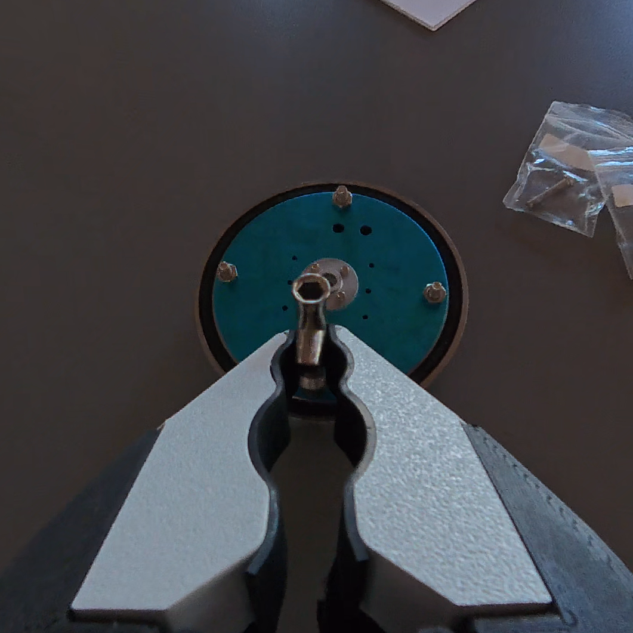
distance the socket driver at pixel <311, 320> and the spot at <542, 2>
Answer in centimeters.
24.1 cm
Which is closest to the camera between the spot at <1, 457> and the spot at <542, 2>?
the spot at <1, 457>
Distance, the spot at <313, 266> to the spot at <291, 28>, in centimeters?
16.5 cm
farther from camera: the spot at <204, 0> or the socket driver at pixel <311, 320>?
the spot at <204, 0>
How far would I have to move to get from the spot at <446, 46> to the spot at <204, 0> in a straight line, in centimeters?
13.2 cm
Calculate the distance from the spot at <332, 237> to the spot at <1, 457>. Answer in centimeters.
14.5 cm
